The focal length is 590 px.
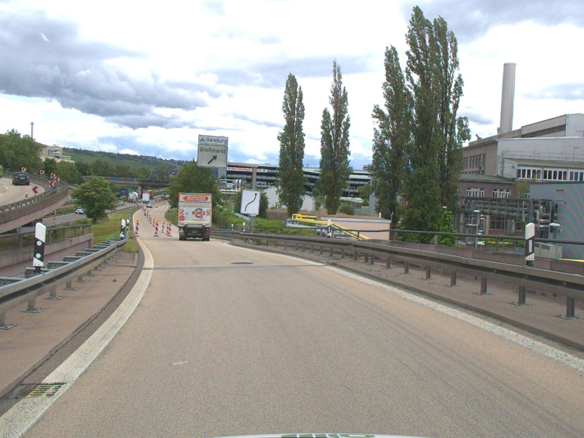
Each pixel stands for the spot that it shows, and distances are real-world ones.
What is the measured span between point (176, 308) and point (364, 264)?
28.5ft

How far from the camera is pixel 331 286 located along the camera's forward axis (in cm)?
1285

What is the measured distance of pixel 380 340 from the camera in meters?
7.32

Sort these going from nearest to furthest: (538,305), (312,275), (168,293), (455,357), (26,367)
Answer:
(26,367)
(455,357)
(538,305)
(168,293)
(312,275)

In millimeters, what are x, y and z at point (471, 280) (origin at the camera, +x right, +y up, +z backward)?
(4037, -1314, -13251)

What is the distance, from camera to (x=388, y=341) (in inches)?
286

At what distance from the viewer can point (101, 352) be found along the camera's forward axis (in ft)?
22.0

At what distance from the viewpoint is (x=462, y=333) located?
7678mm

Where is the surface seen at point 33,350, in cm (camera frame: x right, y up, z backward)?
(-283, -137, -648)

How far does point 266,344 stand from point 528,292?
6.21 m

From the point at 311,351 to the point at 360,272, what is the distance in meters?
9.28

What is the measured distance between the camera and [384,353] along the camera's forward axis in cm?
659

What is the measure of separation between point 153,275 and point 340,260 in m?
6.45

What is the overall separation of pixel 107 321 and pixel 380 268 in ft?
29.9

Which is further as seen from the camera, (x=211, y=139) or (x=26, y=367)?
(x=211, y=139)

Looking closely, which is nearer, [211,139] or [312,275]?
[312,275]

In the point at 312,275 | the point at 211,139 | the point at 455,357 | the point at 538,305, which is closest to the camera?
the point at 455,357

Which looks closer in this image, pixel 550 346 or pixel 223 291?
pixel 550 346

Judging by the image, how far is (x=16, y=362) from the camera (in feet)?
19.4

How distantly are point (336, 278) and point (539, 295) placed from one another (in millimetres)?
5092

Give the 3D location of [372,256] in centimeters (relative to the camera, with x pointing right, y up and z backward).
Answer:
(275, -124, -2023)

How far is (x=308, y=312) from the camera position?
372 inches

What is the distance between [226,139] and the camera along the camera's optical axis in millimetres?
54839
